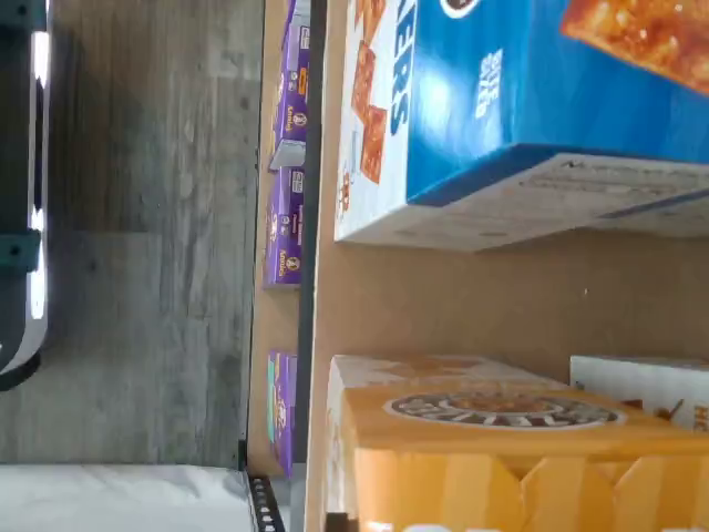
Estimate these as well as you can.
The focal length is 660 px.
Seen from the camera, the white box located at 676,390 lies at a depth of 269 mm.
